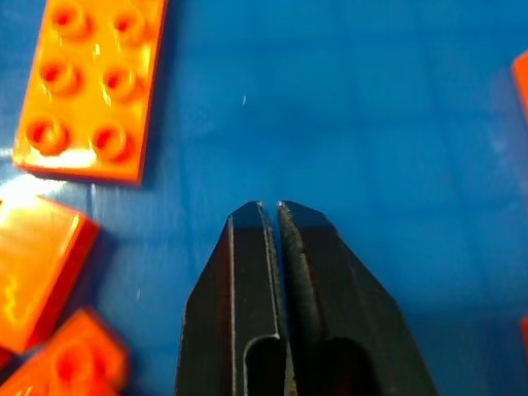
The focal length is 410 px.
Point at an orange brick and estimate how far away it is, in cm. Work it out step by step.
Pixel: (82, 129)
Opposite edges: (35, 56), (154, 73)
Size in pixels = sqrt((154 - 35)^2 + (73 - 56)^2) = 120 px
Actual size ≈ 3.0 cm
Depth = focal length * actual size / size in pixels = 410 * 3.0 / 120 = 10.2 cm
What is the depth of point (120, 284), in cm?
10.3
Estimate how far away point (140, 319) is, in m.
0.102
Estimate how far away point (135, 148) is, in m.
0.101
